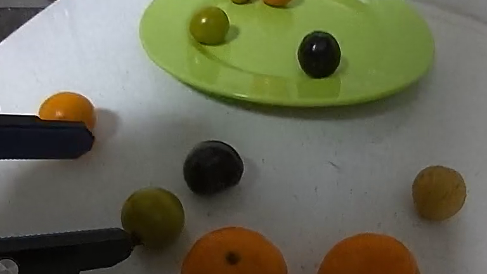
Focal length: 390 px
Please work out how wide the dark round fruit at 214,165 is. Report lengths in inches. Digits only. 1.1
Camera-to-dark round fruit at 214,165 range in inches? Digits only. 7.0
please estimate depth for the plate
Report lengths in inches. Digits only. 10.1
